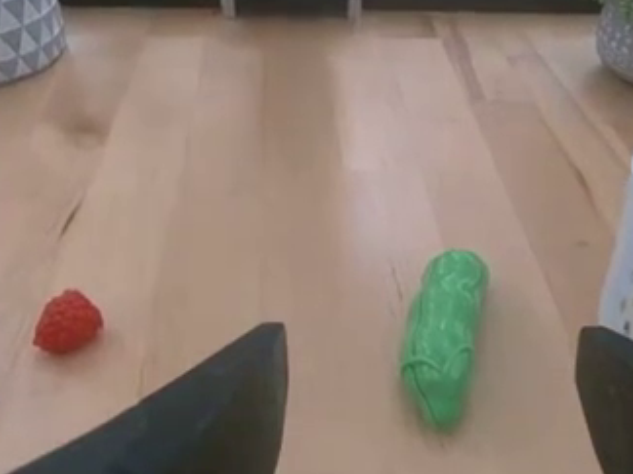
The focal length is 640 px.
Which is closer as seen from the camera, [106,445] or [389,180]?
[106,445]

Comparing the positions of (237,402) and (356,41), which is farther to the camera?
(356,41)

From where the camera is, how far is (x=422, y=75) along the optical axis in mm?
474

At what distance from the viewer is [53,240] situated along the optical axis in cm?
33.3

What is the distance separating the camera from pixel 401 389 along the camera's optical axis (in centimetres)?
26.2

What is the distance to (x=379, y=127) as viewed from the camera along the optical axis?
416 millimetres

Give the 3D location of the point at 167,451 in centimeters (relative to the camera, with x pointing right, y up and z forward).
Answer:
(-1.5, -2.1, 6.3)

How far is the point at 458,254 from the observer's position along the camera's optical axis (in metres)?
0.28

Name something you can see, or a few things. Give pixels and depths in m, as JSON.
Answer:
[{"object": "strawberry", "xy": [65, 320], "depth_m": 0.271}]

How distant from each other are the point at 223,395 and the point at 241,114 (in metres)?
0.37

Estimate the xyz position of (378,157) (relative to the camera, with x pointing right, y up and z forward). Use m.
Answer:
(0.039, 0.049, 0.390)

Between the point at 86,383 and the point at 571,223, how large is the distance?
256 millimetres

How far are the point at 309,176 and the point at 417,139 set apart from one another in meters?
0.08

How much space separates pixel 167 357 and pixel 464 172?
20.6cm

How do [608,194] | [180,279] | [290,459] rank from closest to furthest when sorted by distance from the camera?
[290,459], [180,279], [608,194]

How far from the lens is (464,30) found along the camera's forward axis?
0.54 metres

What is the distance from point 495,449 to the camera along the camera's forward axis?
0.24m

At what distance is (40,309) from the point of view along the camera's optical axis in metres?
0.30
